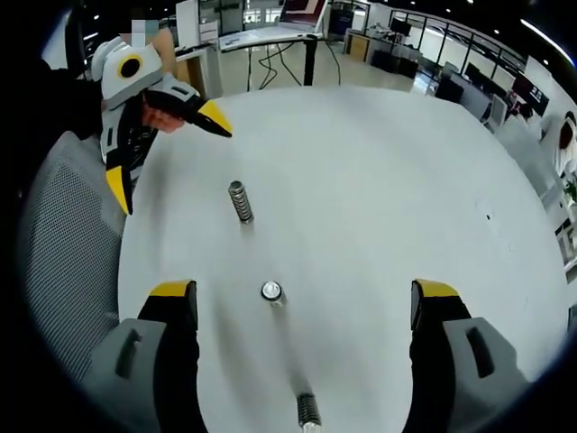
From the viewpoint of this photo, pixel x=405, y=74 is 103.1 inches away.
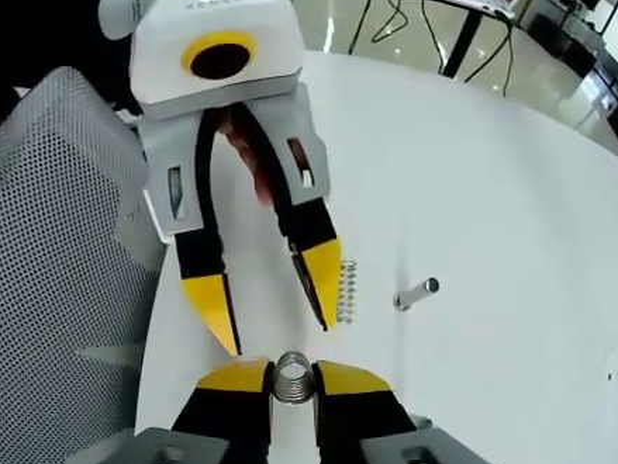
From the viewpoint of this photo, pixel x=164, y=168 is 5.0 inches away.
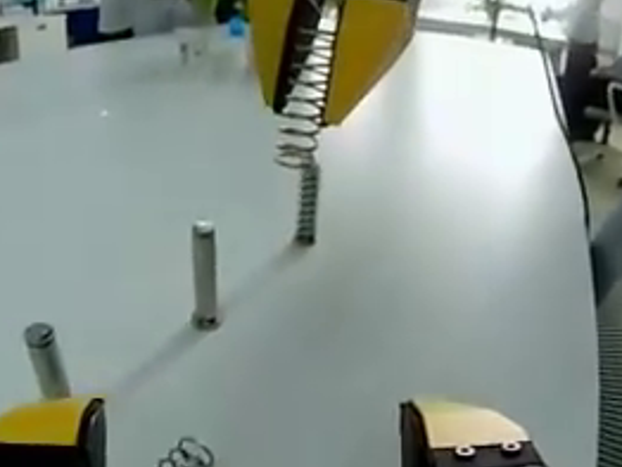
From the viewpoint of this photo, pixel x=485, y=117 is 28.6 inches away.
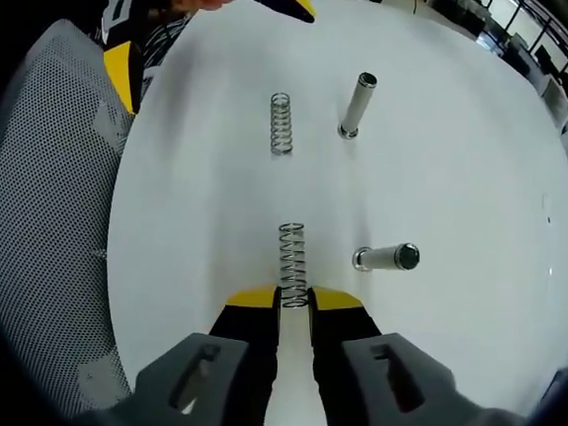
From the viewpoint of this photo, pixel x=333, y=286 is 5.0 inches away.
